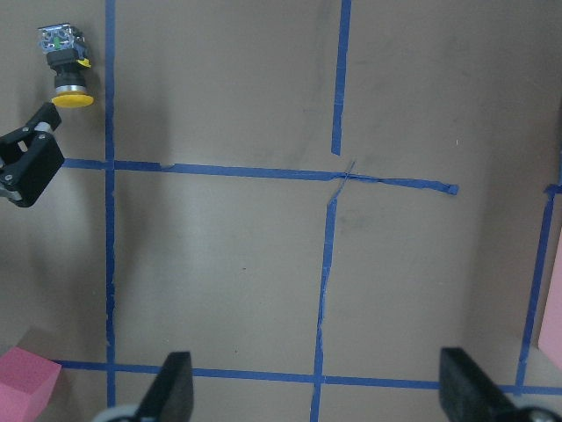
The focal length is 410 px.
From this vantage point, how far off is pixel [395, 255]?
roughly 453 mm

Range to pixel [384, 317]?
roughly 465 mm

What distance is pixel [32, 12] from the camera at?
roughly 421 mm

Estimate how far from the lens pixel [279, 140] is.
roughly 435 mm

